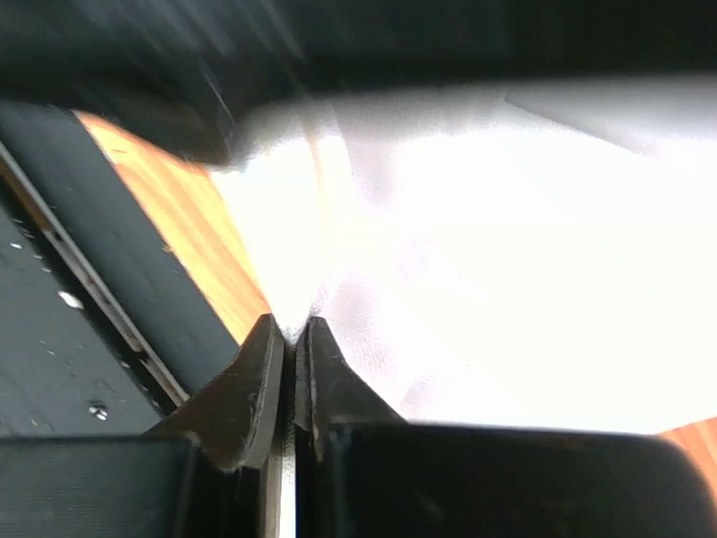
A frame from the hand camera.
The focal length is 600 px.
**I want to know how far the surface at column 502, row 218 is from the surface at column 228, row 309. Answer in inches.**
3.6

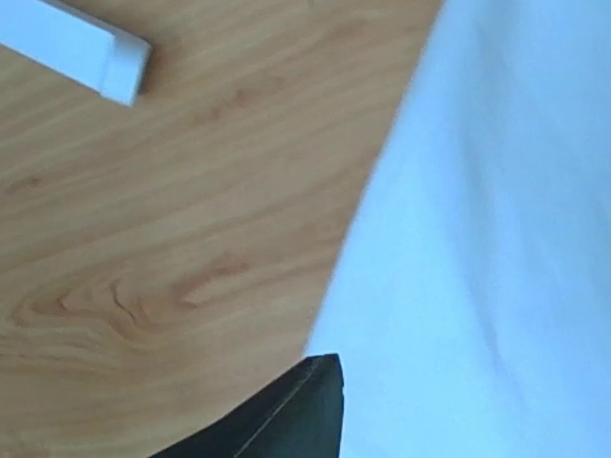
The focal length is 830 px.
**I want to know how far the surface at column 442, row 108 is from the napkin located at column 575, row 110. Answer in inches.**
2.3

